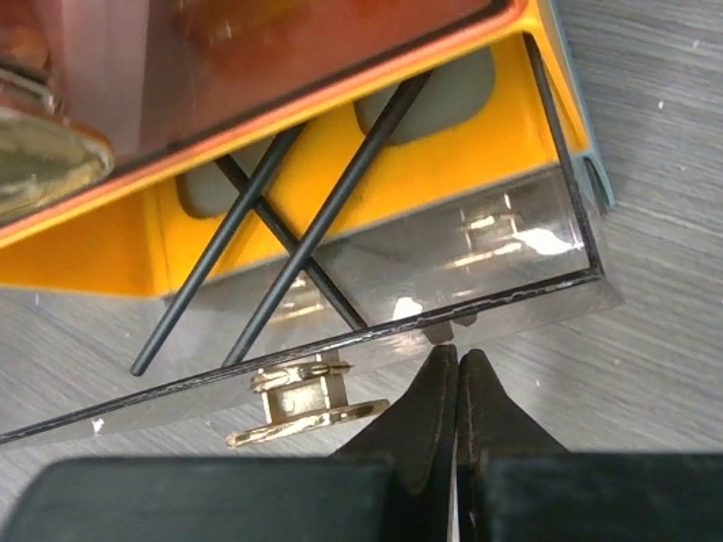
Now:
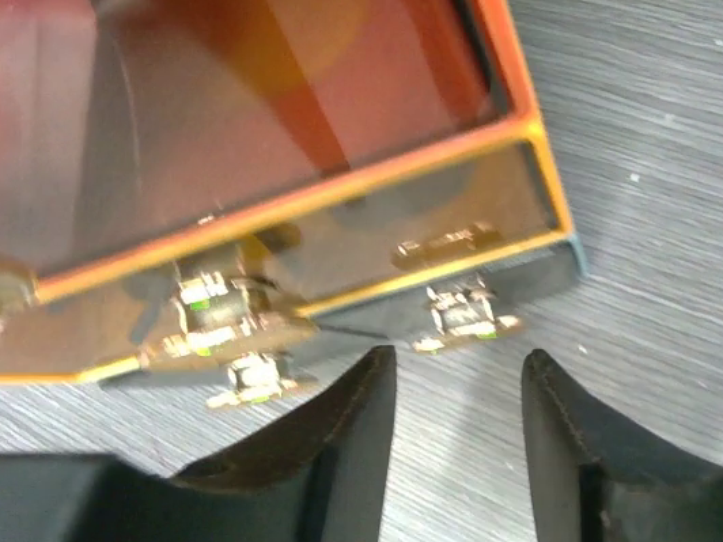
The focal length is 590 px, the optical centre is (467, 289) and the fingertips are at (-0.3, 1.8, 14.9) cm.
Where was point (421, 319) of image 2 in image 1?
[453, 241]
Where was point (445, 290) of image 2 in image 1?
[476, 212]
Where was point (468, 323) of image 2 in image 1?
[496, 243]
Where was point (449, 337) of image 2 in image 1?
[479, 257]
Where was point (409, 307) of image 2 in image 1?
[442, 230]
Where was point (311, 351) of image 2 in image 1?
[353, 275]
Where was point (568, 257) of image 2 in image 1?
[588, 173]
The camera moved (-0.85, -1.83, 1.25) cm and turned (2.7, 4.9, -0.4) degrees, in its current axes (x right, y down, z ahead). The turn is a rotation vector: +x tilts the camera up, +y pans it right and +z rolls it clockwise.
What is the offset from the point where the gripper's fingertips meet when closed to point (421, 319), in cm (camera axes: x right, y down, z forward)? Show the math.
Match in image 1: (453, 241)
Lens distortion: small
With the camera's turn undone = (453, 241) rotated by (-2.7, -4.9, 0.4) degrees = (403, 268)
Parallax in y = 268 - 319 = -51 px
Pixels from centre = 268 - 289 = -21 px
Depth = (focal length × move down - pixels from centre × move ahead) / parallax = (590 × (-1.83) - (-21) × 1.25) / (-51) = (-1079.7 - (-26.25)) / (-51) = -1053.45 / (-51) = 20.7 cm
Right of the camera = (x - centre x) × depth / focal length = (421 - 467) × 20.7 / 590 = -1.6 cm
Down from the camera = (y - centre y) × depth / focal length = (319 - 289) × 20.7 / 590 = 1.1 cm
From the fingertips = (right, down, depth) - fingertips = (-1.6, 1.1, 20.7) - (-0.3, 1.8, 14.9) = (-1.3, -0.7, 5.8) cm
Between the fingers? no
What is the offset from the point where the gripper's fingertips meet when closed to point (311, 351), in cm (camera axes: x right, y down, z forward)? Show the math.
Match in image 1: (353, 275)
Lens distortion: small
With the camera's turn undone = (353, 275) rotated by (-2.7, -4.9, 0.4) degrees = (300, 302)
Parallax in y = 302 - 351 = -49 px
Pixels from centre = 302 - 289 = 13 px
Depth = (focal length × move down - pixels from centre × move ahead) / parallax = (590 × (-1.83) - 13 × 1.25) / (-49) = (-1079.7 - 16.25) / (-49) = -1095.95 / (-49) = 22.4 cm
Right of the camera = (x - centre x) × depth / focal length = (311 - 467) × 22.4 / 590 = -5.9 cm
Down from the camera = (y - centre y) × depth / focal length = (351 - 289) × 22.4 / 590 = 2.4 cm
From the fingertips = (right, down, depth) - fingertips = (-5.9, 2.4, 22.4) - (-0.3, 1.8, 14.9) = (-5.6, 0.6, 7.5) cm
Between the fingers? no
